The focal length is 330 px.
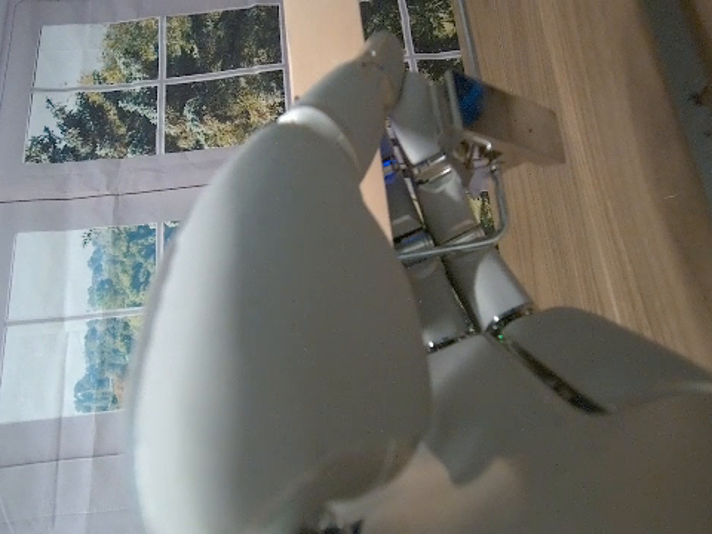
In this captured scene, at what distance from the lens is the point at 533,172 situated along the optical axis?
39.4cm

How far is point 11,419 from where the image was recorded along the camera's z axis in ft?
1.257

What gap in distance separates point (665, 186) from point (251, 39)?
1.822ft

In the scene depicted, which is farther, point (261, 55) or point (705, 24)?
point (261, 55)

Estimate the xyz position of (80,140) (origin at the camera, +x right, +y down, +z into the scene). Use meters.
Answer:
(-0.420, -0.178, 0.476)

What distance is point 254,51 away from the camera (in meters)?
0.524

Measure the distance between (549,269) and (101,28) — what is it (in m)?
0.745

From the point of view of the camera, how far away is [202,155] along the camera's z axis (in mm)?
482

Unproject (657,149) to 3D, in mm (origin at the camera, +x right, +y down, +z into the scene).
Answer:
(213, -77, 254)

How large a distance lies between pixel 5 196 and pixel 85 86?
194 millimetres

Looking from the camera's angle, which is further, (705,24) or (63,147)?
(63,147)

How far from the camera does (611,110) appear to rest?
0.287 metres

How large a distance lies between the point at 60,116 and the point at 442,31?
2.029 ft

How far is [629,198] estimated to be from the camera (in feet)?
0.916

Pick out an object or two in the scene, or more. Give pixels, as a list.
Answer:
- pale strip (327,46)

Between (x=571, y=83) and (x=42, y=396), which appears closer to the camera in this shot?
(x=571, y=83)

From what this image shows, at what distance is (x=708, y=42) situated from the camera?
219 mm

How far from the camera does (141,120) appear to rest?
0.490 m
